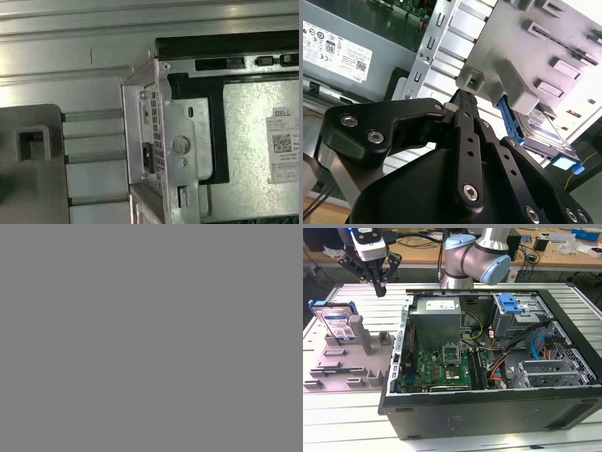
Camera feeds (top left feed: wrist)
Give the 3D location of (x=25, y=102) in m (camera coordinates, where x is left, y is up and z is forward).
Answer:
(0.116, 0.009, 0.360)

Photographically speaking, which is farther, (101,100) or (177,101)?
(101,100)

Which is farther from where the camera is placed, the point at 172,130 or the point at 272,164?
the point at 272,164

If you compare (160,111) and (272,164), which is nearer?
(160,111)

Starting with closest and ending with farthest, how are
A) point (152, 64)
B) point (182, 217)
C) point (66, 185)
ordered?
point (182, 217) → point (152, 64) → point (66, 185)

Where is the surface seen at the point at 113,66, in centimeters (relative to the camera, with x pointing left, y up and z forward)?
(3.5, 4.3, 37.7)

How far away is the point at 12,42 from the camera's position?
0.360 m

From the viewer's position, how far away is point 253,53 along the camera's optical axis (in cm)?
22.3

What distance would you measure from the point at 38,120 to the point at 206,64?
0.194m

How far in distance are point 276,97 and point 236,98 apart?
23 mm

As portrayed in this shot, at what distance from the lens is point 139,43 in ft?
1.252

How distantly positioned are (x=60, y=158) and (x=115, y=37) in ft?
0.412

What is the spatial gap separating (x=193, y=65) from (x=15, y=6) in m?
0.221

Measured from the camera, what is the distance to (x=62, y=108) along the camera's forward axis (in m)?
0.367

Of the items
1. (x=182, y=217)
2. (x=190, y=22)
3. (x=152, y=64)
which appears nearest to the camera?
(x=182, y=217)

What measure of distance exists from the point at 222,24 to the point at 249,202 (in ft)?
0.702

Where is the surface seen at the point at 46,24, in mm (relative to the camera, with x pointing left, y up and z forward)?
(98, 83, 366)

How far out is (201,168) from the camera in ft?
0.704

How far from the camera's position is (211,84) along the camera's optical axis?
0.719 ft

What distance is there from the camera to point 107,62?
1.233 feet

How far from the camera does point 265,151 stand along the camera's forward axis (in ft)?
0.767

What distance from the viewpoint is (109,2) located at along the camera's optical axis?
378 millimetres

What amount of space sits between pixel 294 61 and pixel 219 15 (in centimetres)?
18.2
